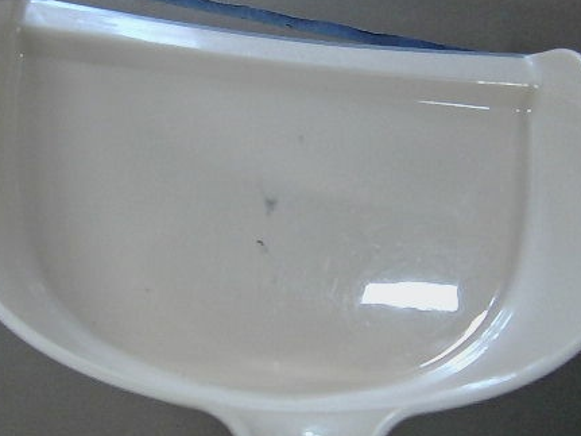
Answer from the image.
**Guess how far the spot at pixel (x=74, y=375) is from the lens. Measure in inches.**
12.7 inches.

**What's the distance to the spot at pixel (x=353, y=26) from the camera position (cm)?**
40.9 centimetres.

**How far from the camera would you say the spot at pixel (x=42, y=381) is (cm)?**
32.1 centimetres.

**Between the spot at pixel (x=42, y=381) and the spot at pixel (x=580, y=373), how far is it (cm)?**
30.1 centimetres.

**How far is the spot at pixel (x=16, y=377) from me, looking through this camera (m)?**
0.320 metres.

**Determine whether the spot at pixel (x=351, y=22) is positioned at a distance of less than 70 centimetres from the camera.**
Yes.

